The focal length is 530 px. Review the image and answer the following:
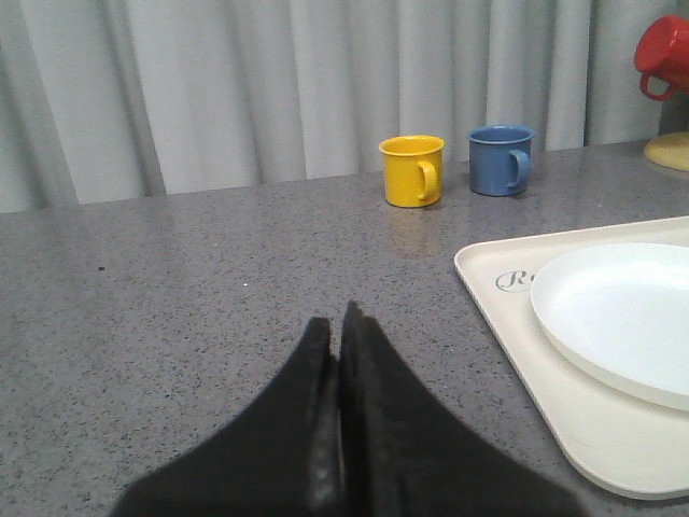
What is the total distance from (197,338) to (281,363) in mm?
81

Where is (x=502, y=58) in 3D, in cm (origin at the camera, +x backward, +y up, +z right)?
(-69.5, 23.0, 20.5)

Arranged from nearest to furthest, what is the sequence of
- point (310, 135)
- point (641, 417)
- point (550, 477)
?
point (550, 477), point (641, 417), point (310, 135)

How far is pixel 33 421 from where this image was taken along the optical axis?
0.346 meters

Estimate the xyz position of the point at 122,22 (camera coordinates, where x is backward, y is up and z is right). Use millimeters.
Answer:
(-647, 258, -271)

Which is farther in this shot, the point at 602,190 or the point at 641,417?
the point at 602,190

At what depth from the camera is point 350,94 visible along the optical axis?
2.301ft

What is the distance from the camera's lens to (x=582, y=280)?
42.4 cm

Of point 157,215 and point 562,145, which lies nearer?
point 157,215

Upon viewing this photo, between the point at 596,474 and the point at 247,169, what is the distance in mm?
575

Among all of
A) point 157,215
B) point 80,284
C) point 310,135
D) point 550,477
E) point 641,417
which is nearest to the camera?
point 550,477

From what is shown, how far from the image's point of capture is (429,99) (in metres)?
0.714

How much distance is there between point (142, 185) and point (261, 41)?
0.254 metres

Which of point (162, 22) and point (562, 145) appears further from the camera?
point (562, 145)

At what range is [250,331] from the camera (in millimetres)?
415

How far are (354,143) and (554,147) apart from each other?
28.9 cm

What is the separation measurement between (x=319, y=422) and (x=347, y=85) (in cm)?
65.3

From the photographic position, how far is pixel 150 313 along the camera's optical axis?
45.3cm

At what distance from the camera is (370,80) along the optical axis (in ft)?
2.316

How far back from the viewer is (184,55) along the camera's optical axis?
656 millimetres

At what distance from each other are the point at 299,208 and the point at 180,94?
0.213 meters

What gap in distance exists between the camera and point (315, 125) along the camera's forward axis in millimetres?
711

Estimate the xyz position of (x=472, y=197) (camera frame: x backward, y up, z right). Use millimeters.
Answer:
(-628, 44, 151)
